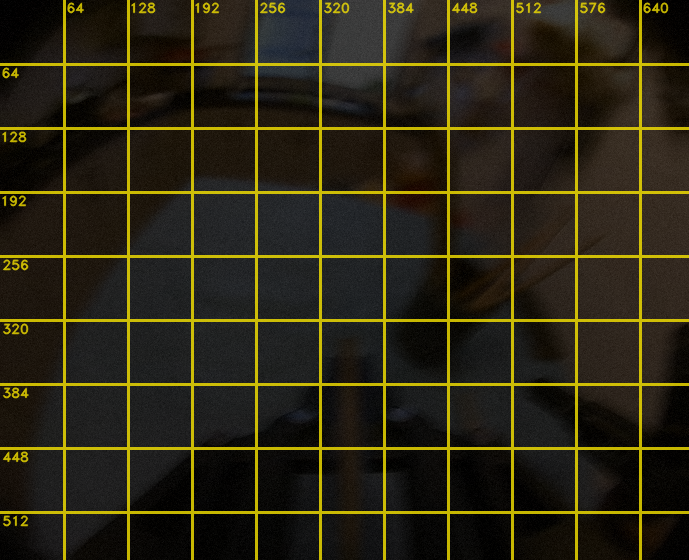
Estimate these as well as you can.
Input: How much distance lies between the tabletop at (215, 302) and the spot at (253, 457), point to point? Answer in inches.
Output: Roughly 9.1 inches.
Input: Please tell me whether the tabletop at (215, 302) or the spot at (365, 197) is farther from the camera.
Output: The spot at (365, 197).
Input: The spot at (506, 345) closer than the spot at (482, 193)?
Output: Yes.
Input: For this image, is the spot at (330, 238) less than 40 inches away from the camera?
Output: Yes.
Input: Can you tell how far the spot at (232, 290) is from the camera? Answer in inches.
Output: Roughly 11.0 inches.
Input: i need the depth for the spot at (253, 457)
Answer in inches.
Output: Roughly 2.5 inches.
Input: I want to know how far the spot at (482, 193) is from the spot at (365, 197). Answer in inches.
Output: Roughly 16.9 inches.
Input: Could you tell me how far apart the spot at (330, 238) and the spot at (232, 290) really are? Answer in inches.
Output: Roughly 6.7 inches.
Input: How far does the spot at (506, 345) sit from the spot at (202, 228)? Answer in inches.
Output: Roughly 18.6 inches.
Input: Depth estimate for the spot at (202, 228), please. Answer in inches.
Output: Roughly 13.4 inches.
